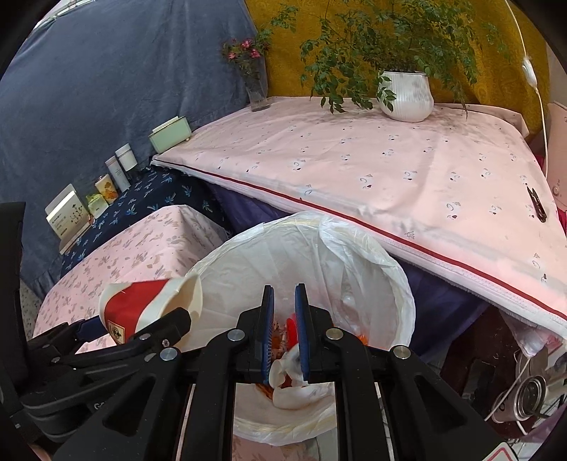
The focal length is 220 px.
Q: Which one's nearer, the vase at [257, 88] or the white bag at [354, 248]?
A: the white bag
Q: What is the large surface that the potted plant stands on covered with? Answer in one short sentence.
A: It is covered with a pale pink patterned cloth with a red stripe near its edge.
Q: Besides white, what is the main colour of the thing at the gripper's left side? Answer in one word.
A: Red
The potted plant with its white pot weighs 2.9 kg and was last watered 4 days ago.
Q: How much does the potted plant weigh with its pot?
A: 2.9 kg
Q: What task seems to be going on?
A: Putting rubbish in a lined bin
